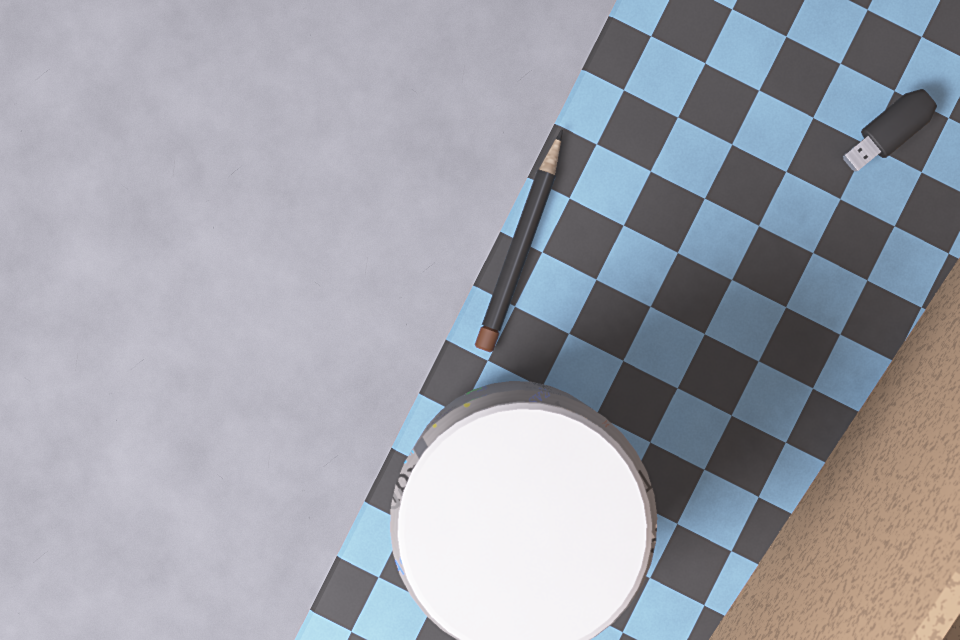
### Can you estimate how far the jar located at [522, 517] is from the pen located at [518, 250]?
155 mm

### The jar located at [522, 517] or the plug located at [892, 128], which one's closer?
the jar

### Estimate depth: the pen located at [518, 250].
682 mm

